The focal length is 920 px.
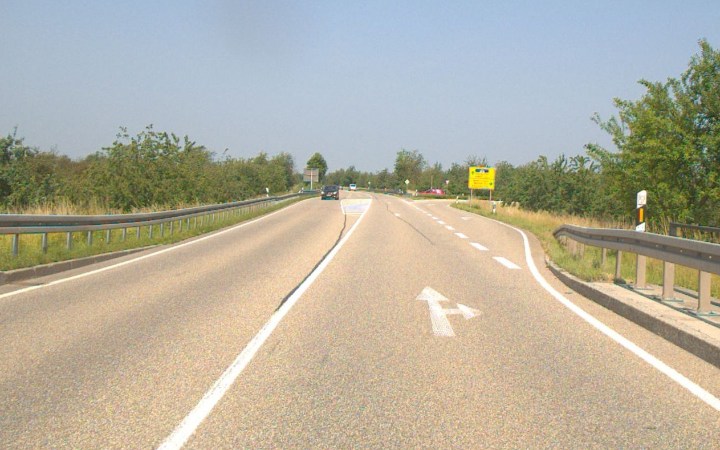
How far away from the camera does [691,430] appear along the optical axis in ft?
19.3

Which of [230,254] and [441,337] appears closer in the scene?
[441,337]

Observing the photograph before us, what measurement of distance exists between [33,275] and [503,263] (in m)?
8.79

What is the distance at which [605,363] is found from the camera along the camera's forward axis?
809cm

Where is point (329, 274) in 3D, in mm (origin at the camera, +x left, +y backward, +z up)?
(497, -15457, -780)

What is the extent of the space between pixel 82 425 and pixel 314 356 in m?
2.59

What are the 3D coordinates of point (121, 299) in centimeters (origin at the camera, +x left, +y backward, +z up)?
(301, -1187, -89)

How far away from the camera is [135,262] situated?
58.1 ft

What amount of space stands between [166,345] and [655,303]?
576 cm

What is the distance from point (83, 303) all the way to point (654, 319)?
679cm

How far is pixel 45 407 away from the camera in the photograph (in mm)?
6355

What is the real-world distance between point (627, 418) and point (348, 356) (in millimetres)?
2758

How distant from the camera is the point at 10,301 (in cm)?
1171

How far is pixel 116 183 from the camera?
181 feet

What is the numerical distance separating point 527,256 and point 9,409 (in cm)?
1521

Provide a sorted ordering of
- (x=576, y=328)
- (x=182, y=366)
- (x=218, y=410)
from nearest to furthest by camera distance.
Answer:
(x=218, y=410) < (x=182, y=366) < (x=576, y=328)

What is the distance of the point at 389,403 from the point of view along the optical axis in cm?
659

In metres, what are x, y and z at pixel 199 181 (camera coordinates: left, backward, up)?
(11.48, -66.71, 3.00)

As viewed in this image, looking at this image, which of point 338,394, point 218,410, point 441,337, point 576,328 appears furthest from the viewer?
point 576,328

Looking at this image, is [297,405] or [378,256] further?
[378,256]

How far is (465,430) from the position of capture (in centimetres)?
597

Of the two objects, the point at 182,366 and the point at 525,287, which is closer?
the point at 182,366

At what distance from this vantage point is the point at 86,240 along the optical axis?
2104 cm
